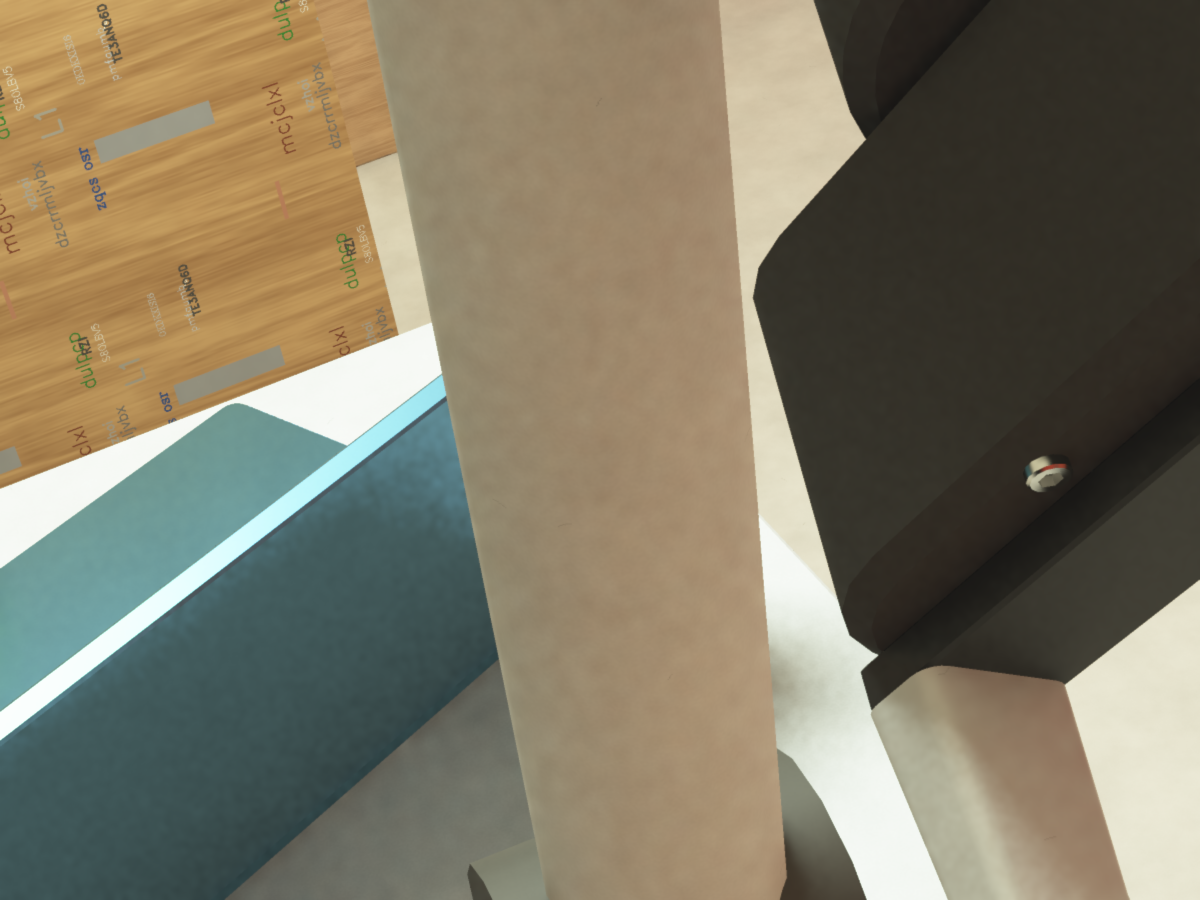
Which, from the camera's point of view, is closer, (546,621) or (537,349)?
(537,349)

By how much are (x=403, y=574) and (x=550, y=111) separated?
40.1cm

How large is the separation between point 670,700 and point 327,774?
0.362 m

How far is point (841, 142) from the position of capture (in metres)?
2.655

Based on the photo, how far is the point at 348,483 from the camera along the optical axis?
2.215ft

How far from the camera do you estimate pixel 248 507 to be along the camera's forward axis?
95.8cm

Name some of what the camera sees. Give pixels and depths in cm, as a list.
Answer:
- laptop (230, 650): 68.1 cm

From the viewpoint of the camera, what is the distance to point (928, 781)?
0.264 meters

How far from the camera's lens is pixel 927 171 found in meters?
0.265

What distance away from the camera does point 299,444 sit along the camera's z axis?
3.240ft

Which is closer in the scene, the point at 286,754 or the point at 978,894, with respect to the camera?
the point at 978,894

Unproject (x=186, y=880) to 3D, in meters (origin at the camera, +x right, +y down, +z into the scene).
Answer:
(-0.130, 0.135, 0.763)

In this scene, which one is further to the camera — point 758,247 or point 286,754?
point 758,247

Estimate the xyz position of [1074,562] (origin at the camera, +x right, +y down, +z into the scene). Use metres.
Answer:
(0.050, 0.012, 0.254)

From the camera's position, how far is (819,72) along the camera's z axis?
279.4 centimetres

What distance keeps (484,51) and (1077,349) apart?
143 mm

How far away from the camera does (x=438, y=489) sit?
73.1cm

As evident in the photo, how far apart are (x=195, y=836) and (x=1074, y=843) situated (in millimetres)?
520
